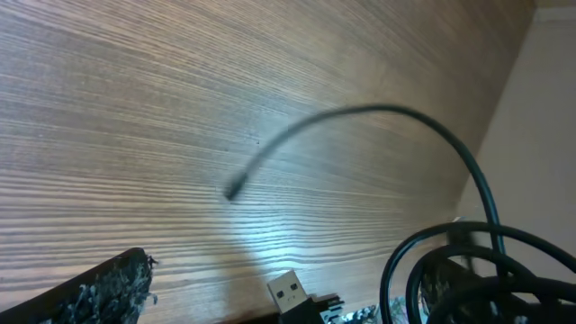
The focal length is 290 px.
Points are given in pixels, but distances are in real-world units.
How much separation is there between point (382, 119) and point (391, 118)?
27 millimetres

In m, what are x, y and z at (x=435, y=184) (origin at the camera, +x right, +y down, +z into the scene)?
(0.343, 0.052, 0.680)

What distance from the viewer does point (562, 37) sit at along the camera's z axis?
2.160ft

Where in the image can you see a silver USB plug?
(290,292)

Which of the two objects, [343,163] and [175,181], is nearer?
[175,181]

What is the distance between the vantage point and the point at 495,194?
2.377ft

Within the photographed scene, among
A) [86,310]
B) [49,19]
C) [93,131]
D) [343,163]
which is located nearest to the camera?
[86,310]

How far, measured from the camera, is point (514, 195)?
69.5cm

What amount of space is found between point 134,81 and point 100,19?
0.06 m

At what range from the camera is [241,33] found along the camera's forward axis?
1.038 feet

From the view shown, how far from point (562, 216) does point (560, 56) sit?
361mm

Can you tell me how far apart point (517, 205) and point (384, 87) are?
19.63 inches

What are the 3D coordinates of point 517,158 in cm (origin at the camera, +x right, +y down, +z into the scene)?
(55.3, -1.0, 69.7)

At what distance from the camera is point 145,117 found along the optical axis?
0.943ft

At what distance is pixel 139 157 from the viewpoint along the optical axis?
29.5 cm

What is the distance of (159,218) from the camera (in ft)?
1.07

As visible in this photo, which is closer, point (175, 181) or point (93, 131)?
point (93, 131)

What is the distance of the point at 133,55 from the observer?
0.873ft
